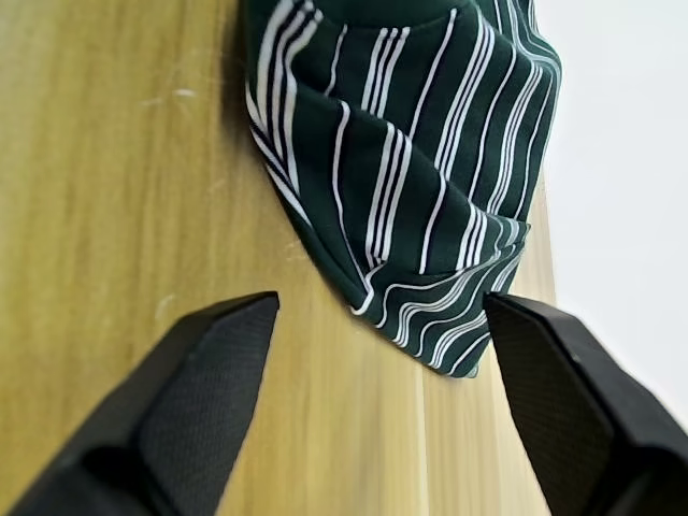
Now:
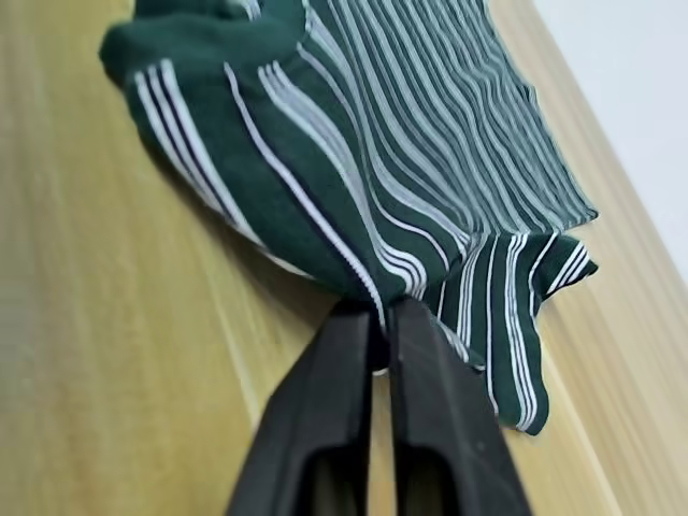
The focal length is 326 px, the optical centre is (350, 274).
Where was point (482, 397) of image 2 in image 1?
on the gripper
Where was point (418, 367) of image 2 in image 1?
on the gripper
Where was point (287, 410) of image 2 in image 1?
on the gripper
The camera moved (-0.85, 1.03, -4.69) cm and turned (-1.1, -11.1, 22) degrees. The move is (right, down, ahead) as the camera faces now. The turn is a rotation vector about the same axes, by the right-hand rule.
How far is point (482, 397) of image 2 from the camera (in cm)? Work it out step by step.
Match in image 1: it moves with the camera, so can't triangulate
Depth by eye ≈ 6.2 cm
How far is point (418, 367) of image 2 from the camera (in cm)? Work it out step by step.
Match in image 1: it moves with the camera, so can't triangulate
Depth by eye ≈ 6.5 cm
